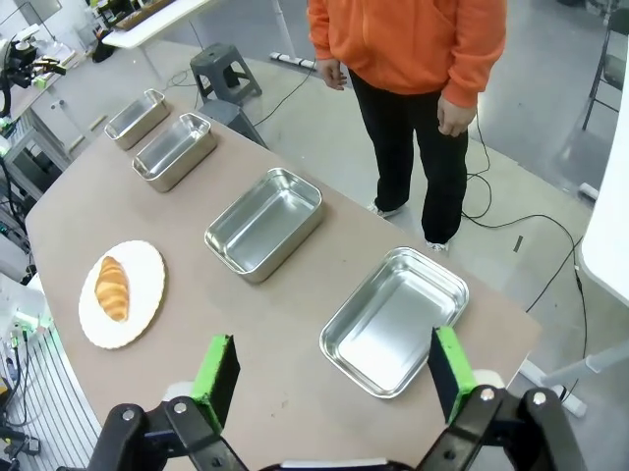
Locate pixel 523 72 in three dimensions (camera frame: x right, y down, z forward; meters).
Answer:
(1.428, -1.172, 1.937)

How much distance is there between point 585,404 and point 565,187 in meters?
1.057

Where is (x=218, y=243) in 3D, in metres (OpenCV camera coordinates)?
(-0.166, 0.002, 0.594)

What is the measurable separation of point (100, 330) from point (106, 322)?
20 millimetres

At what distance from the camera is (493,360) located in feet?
1.382

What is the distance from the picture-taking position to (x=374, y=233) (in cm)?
56.1

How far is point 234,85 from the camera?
7.509ft

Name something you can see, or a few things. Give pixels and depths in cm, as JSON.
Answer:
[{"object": "bread", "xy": [112, 288], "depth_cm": 57.5}]

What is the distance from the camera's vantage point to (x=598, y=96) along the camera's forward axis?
5.526ft

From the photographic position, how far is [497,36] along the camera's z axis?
0.540 m

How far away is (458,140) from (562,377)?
2.625 feet

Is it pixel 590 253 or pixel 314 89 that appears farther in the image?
pixel 314 89

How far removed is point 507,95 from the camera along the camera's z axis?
72.87 inches

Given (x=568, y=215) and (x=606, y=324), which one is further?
(x=568, y=215)

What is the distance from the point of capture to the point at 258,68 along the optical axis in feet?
8.476

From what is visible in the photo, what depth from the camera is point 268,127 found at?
2166mm

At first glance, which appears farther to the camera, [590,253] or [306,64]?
[306,64]

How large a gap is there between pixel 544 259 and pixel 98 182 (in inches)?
65.98
